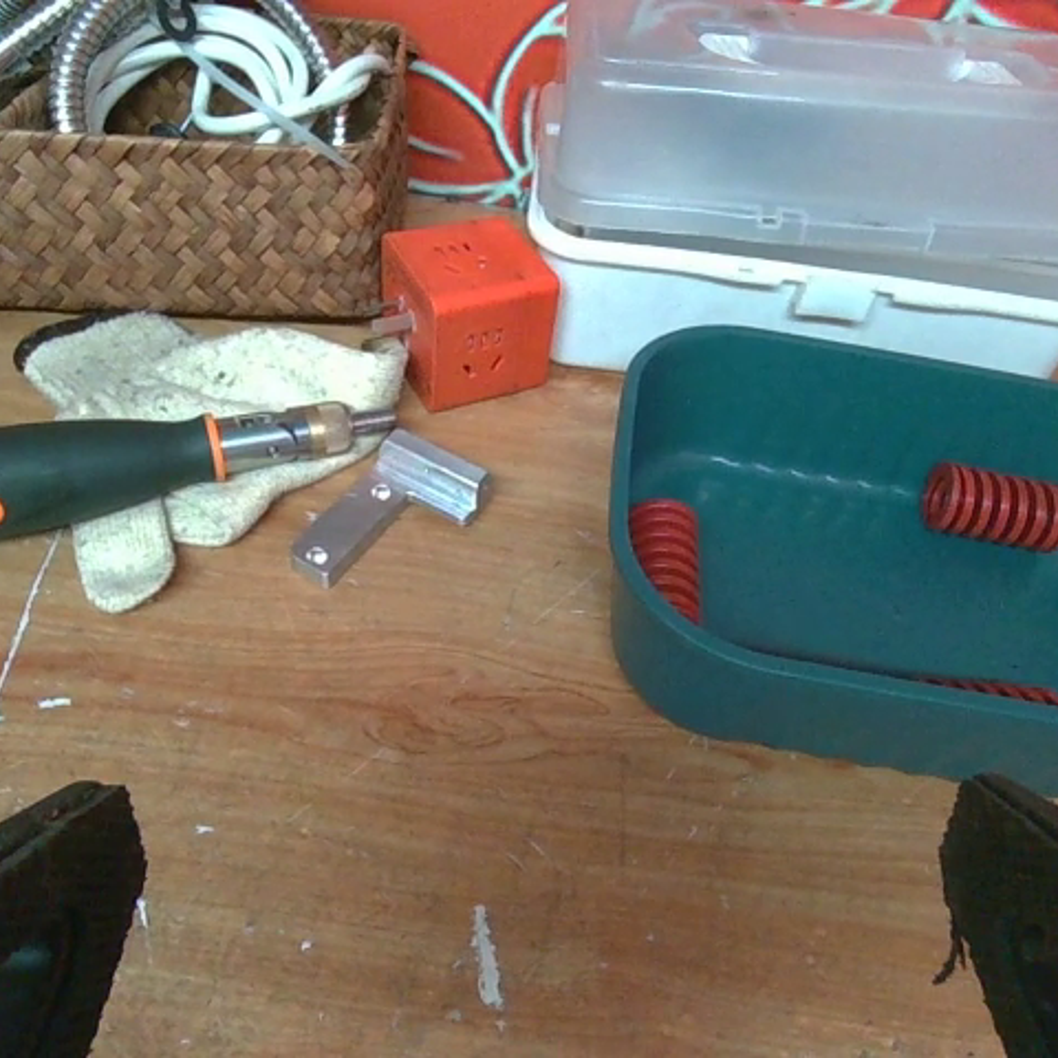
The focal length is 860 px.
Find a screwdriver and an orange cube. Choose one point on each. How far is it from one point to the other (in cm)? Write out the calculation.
Screwdriver: pixel (78, 468), depth: about 29.5 cm
Orange cube: pixel (468, 309), depth: about 34.8 cm
Offset in the image plane: about 14.8 cm
Depth offset = 34.8 - 29.5 = 5.3 cm
Straight-line distance = sqrt(offset in the image plane^2 + depth offset^2) = sqrt(14.8^2 + 5.3^2) = 15.7 cm
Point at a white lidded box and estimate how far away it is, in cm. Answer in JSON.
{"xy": [871, 177], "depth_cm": 34.2}
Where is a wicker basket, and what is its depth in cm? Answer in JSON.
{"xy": [100, 188], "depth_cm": 35.1}
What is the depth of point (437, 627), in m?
0.310
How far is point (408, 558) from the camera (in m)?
0.328
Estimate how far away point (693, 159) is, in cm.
34.1
